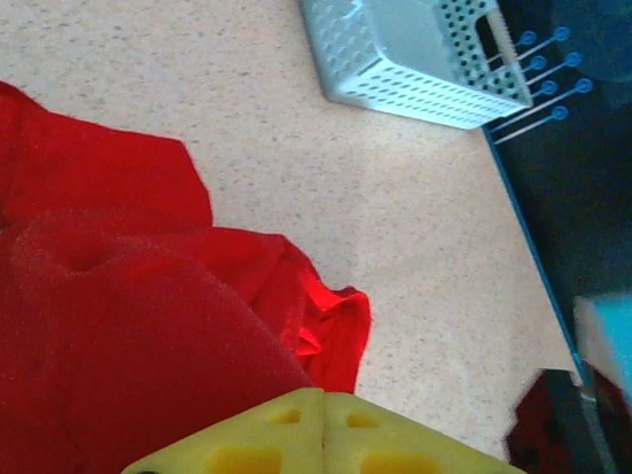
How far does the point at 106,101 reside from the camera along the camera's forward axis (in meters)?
0.342

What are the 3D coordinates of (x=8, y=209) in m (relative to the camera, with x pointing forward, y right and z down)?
(0.269, -0.160, -0.014)

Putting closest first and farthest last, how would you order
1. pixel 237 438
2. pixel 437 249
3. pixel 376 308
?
pixel 237 438
pixel 376 308
pixel 437 249

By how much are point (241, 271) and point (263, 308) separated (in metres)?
0.026

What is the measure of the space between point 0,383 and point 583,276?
2.229 feet

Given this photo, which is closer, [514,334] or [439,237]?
[439,237]

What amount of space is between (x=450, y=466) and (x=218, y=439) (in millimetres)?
31

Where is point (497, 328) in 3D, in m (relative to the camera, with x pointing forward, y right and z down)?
(0.575, 0.200, 0.101)

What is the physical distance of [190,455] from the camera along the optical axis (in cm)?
6.8

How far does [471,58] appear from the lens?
677 mm

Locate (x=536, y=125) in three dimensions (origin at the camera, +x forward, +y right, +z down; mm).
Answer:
(693, 295, -150)

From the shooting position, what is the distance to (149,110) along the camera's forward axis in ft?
1.188

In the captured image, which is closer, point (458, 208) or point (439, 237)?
point (439, 237)

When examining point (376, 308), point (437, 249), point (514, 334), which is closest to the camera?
point (376, 308)

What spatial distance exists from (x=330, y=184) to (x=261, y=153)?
2.93 inches

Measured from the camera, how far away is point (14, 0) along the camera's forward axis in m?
0.320

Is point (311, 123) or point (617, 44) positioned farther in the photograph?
point (617, 44)

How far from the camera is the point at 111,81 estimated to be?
0.350 metres

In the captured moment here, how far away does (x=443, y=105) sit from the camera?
56.4cm

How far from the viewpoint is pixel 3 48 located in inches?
12.07

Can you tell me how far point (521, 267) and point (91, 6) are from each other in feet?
1.812

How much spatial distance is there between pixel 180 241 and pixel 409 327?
0.869 ft

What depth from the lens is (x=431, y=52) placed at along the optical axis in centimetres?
66.9
